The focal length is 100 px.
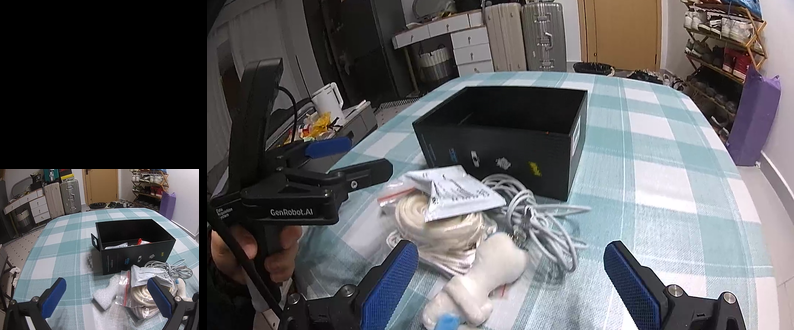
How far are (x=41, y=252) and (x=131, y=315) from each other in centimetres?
32.0

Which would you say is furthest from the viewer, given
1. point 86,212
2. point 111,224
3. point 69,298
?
point 86,212

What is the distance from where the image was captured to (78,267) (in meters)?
0.235

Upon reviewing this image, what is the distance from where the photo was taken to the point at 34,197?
128.6cm

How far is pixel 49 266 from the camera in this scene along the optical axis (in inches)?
9.58

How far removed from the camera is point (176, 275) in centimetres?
15.3

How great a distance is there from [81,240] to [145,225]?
0.703ft

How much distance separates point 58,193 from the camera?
4.720ft

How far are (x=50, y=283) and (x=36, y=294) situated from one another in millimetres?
49

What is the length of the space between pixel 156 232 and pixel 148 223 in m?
0.042

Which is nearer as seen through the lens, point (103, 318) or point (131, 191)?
point (103, 318)

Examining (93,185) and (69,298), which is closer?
(69,298)

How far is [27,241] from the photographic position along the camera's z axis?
51.54 inches

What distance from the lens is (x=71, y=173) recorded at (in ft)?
4.494

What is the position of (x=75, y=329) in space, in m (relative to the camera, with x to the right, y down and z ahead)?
(-0.045, 0.139, 0.122)

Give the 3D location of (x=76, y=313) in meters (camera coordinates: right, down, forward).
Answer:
(-0.045, 0.118, 0.147)

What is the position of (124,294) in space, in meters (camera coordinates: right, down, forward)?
(0.038, 0.070, 0.136)

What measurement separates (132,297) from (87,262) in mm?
148

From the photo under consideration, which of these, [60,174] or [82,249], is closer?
[82,249]

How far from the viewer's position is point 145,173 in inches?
43.30

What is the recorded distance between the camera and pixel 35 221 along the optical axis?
61.60 inches

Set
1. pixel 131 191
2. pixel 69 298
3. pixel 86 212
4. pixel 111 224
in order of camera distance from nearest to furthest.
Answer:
pixel 69 298 < pixel 111 224 < pixel 86 212 < pixel 131 191

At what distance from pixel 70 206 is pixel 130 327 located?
1.928m
